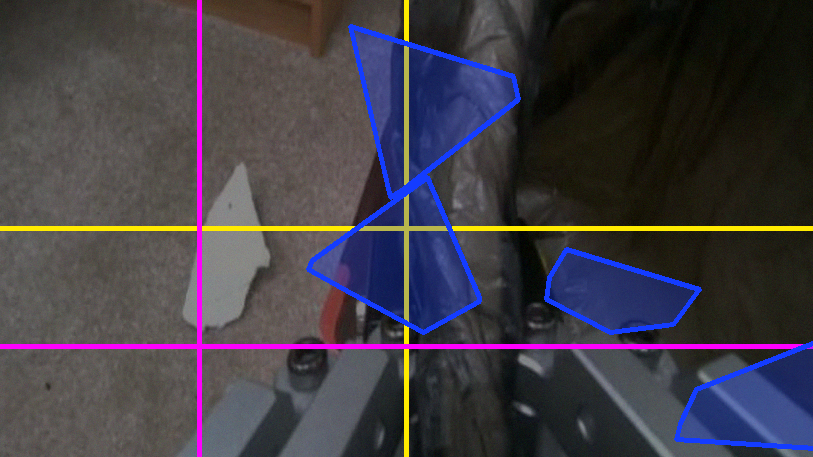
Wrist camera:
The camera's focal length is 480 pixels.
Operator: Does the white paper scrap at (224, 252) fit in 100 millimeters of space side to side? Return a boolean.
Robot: true
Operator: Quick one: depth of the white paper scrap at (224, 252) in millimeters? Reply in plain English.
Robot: It's 440 millimeters away.
